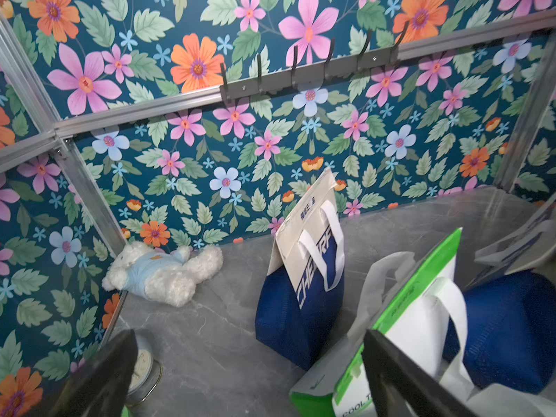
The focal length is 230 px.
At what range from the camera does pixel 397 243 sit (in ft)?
2.08

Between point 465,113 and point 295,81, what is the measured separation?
483 mm

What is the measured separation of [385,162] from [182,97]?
1.851 feet

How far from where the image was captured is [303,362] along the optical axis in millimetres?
394

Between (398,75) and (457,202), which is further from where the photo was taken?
(457,202)

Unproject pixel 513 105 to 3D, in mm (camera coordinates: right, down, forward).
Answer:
(622, -258, 700)

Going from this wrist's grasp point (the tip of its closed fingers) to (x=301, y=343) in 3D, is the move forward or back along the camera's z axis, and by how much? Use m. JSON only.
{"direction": "forward", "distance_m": 0.278}

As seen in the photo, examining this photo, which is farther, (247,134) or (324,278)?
(247,134)

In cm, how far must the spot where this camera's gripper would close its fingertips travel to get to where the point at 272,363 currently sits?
38.6

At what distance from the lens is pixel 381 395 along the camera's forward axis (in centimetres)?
8.8

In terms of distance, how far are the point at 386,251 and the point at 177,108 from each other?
0.59m

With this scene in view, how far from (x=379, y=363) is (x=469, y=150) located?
0.85 metres

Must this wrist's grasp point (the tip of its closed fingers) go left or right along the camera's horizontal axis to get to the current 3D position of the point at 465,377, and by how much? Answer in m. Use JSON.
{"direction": "right", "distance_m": 0.186}

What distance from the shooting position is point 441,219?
691mm

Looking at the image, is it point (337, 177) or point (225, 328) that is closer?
point (225, 328)

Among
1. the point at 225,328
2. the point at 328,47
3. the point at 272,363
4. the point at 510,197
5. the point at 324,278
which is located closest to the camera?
the point at 324,278

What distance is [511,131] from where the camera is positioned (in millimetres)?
738

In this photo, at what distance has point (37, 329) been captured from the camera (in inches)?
15.44

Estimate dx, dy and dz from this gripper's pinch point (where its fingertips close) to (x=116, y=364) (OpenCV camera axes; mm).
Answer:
(-39, -6, -28)

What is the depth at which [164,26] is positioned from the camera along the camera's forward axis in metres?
0.44

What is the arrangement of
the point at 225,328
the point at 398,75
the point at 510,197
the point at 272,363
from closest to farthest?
the point at 272,363 < the point at 225,328 < the point at 398,75 < the point at 510,197

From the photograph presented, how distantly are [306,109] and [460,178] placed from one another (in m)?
0.54

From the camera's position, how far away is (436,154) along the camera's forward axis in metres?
0.73

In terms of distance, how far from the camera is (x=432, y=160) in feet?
2.41

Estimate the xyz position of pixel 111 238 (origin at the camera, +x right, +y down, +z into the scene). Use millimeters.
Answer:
(-462, 77, 599)

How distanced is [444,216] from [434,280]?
0.55 metres

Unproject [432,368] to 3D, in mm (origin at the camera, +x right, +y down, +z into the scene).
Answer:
(166, 164, 273)
